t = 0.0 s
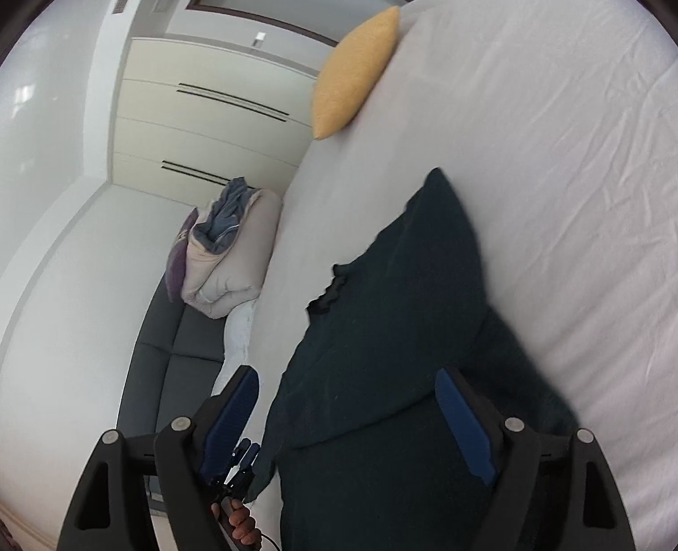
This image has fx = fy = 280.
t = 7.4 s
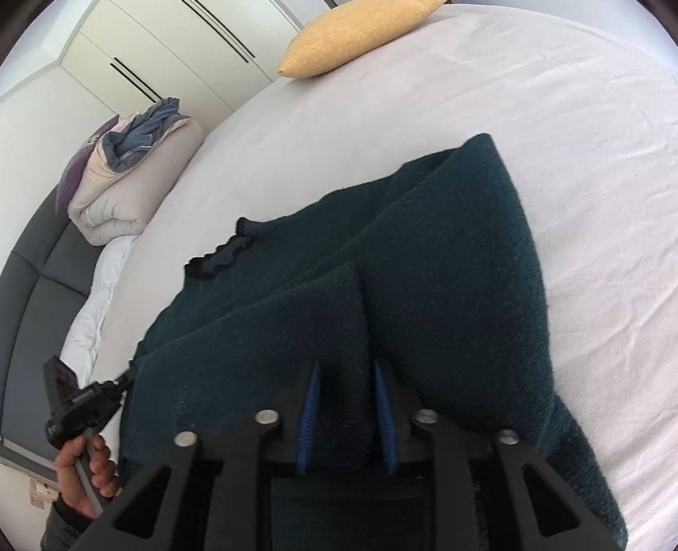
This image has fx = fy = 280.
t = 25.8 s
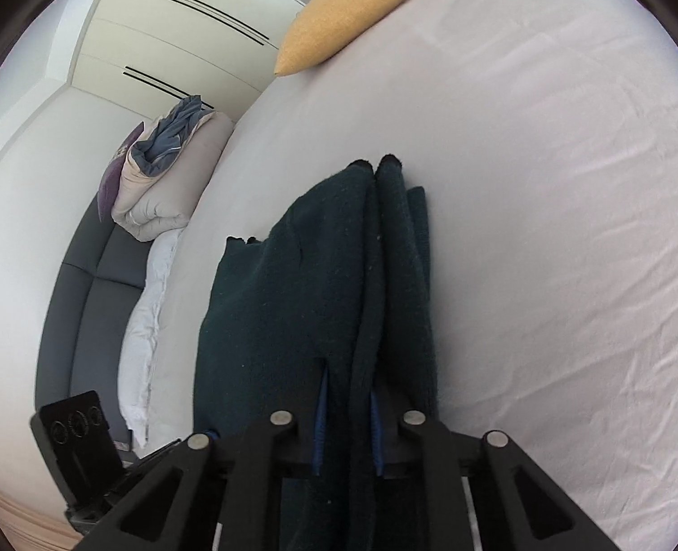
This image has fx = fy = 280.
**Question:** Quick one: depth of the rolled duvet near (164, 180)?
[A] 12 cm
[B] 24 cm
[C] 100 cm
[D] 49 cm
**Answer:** C

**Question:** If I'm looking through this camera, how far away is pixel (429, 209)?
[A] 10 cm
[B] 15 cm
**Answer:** B

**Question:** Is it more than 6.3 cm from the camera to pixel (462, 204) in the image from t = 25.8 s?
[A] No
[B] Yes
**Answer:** B

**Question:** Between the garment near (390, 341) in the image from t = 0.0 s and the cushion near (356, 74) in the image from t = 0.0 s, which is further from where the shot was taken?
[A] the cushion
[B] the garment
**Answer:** A

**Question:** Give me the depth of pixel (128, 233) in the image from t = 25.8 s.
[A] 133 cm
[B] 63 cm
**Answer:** A

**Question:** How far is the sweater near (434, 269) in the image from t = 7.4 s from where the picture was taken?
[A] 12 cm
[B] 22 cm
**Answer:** A

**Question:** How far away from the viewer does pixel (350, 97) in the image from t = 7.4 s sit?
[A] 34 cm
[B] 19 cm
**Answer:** A

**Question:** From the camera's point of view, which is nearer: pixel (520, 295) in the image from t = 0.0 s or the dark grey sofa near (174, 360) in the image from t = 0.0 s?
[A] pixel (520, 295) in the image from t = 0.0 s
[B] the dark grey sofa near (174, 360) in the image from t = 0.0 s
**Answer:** A

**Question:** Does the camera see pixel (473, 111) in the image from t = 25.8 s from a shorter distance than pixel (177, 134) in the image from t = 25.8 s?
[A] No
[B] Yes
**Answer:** B

